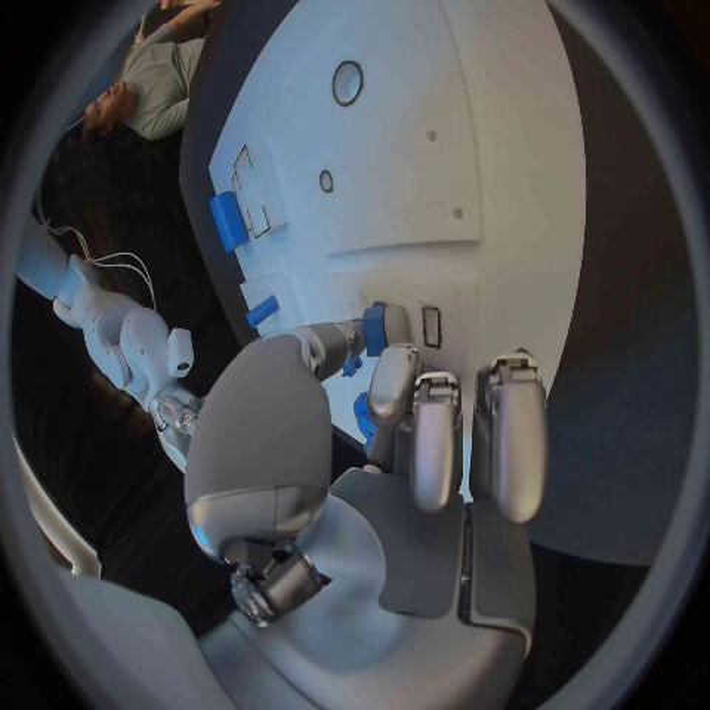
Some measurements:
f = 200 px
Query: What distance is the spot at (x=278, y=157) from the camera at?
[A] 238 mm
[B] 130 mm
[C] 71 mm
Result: B
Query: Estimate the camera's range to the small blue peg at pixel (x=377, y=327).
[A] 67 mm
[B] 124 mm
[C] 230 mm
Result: B
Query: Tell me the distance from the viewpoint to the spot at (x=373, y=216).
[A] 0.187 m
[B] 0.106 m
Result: B
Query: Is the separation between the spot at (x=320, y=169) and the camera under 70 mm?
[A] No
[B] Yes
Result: A
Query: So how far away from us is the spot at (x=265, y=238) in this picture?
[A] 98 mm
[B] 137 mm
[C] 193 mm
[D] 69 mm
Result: C
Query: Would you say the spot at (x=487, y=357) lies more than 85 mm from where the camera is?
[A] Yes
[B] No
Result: A
